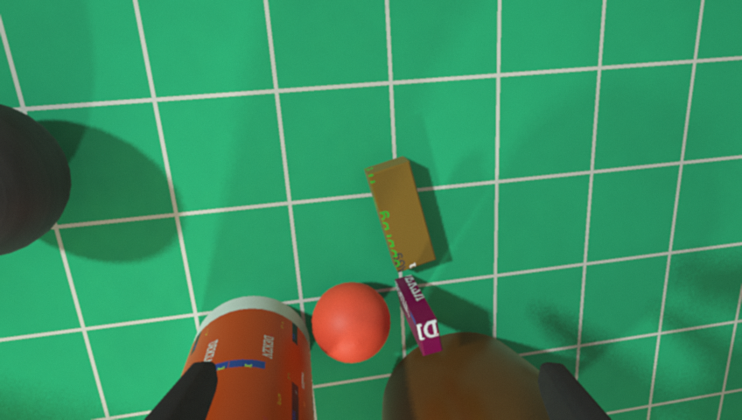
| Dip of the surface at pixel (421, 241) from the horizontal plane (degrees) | 0 |
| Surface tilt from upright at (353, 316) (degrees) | 53 |
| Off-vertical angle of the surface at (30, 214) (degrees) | 27 |
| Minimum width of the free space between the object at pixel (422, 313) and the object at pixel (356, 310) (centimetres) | 0.9 |
